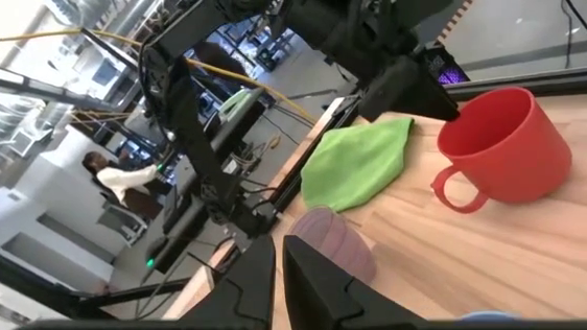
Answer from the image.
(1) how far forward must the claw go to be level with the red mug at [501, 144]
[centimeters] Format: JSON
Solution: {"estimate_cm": 19}
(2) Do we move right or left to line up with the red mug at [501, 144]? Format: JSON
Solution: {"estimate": "right"}
